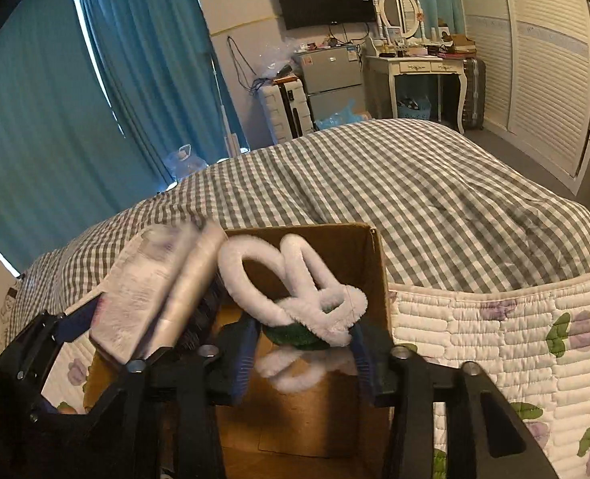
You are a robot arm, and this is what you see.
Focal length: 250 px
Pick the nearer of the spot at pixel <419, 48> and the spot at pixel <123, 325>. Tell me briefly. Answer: Pretty sure it's the spot at pixel <123, 325>.
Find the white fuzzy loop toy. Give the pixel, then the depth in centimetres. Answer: <292, 288>, 11 centimeters
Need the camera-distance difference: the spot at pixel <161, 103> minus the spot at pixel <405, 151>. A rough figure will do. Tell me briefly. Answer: Estimated 120 centimeters.
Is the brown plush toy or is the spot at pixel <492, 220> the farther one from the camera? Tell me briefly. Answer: There isn't a brown plush toy in this view.
